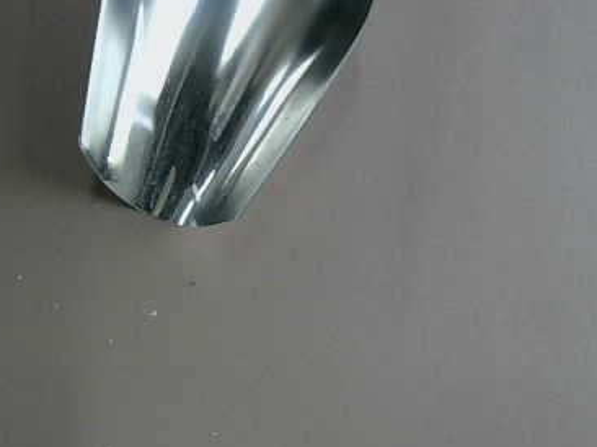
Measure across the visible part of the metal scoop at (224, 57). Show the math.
True size ≈ 9.0 cm
Opposite edges: (94, 34), (333, 77)
Size in the image = √((333 − 94)² + (77 − 34)²) = 243 px
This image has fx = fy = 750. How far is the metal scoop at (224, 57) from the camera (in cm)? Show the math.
Depth = focal length × true size / size in the image = 750 × 9.0 / 243 = 27.8 cm
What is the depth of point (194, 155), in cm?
29.5
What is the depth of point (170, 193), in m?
0.300
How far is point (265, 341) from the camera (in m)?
0.319
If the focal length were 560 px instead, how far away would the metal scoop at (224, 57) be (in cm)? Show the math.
Depth = focal length × true size / size in the image = 560 × 9.0 / 243 = 20.7 cm
